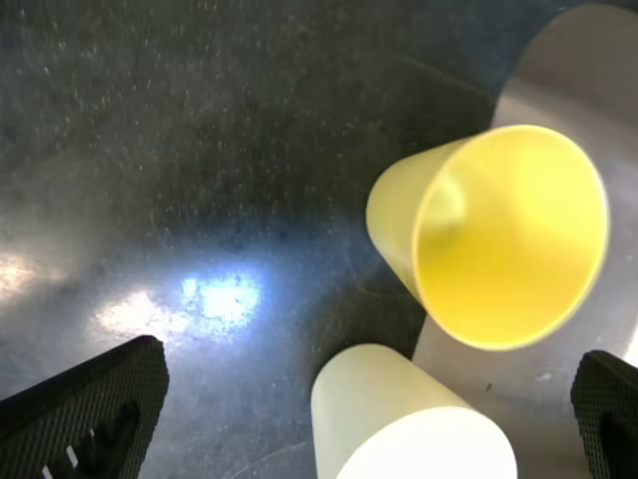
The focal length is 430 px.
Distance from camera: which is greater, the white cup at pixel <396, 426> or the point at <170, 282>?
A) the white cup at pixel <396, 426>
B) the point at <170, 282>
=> B) the point at <170, 282>
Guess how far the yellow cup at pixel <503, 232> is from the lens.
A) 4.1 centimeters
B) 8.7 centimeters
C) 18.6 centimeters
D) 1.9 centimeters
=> C) 18.6 centimeters
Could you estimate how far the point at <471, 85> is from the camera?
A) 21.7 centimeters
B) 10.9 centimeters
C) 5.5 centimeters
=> A) 21.7 centimeters
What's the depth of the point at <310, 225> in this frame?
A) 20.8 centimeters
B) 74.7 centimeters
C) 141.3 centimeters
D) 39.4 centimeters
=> A) 20.8 centimeters
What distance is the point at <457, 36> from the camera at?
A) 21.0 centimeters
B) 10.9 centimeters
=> A) 21.0 centimeters
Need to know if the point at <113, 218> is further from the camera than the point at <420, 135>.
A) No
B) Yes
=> A) No
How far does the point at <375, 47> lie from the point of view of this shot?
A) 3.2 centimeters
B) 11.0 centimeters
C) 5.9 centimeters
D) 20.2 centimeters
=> D) 20.2 centimeters
